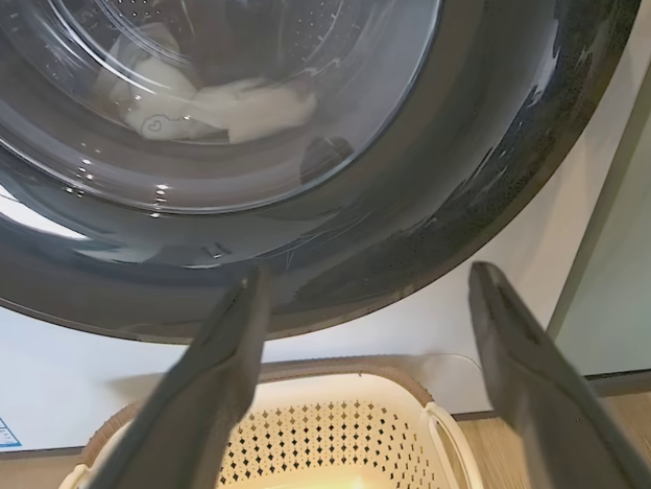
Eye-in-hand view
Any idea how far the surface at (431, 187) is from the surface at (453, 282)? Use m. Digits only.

0.137

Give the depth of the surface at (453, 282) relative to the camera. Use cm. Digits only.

43.0

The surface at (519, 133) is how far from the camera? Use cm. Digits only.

28.8

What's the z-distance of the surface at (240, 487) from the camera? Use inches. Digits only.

21.2

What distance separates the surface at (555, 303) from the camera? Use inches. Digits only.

18.1

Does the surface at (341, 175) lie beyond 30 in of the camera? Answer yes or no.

no

